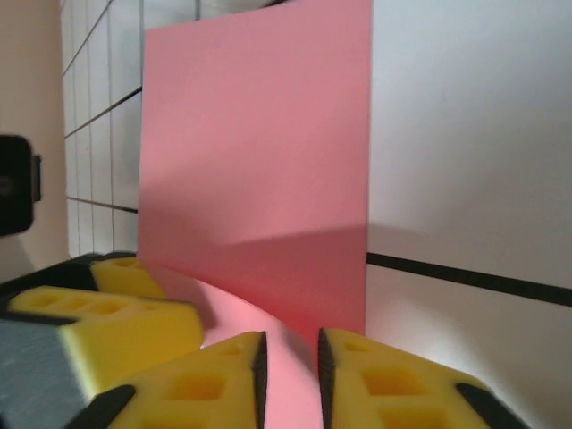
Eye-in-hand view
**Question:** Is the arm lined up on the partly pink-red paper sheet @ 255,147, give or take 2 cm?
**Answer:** No.

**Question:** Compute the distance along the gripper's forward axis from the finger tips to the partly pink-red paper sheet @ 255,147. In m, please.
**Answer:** 0.079 m.

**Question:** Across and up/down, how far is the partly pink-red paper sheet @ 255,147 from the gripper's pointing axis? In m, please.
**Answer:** Left 0.015 m; up 0.033 m.

